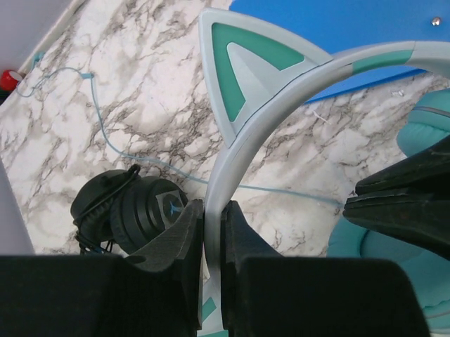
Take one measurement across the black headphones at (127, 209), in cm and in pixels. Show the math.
Physical span ≈ 14.0 cm
Edge pixels: (73, 223), (185, 196)
Apparent span = √((185 - 73)² + (223 - 196)²) = 115 px
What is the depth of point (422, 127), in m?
0.13
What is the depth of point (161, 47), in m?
0.41
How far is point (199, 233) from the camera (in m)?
0.10
